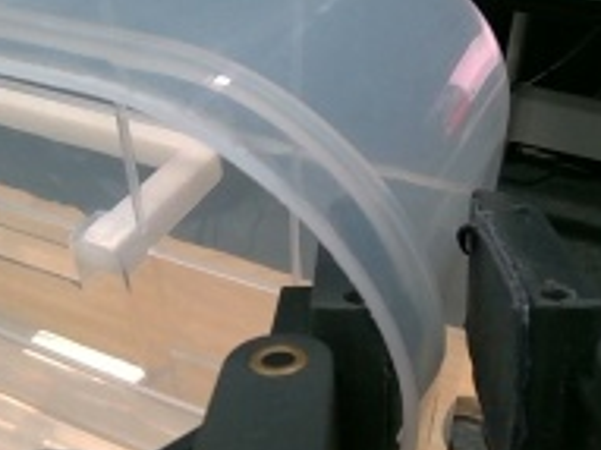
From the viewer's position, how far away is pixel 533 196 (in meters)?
1.90

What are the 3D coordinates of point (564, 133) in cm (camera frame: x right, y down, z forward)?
(63.8, -22.0, 158.4)

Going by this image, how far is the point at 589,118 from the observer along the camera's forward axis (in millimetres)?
1534

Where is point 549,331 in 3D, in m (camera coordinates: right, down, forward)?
(0.026, 0.011, 0.070)

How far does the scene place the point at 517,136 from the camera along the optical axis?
1.64 m

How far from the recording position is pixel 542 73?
68.37 inches

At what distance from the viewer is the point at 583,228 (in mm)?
1770

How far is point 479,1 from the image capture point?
984 mm

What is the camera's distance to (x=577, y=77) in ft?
5.70

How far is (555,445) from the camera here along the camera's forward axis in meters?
0.07

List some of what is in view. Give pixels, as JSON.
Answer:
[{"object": "curved lid wall", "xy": [398, 184]}]
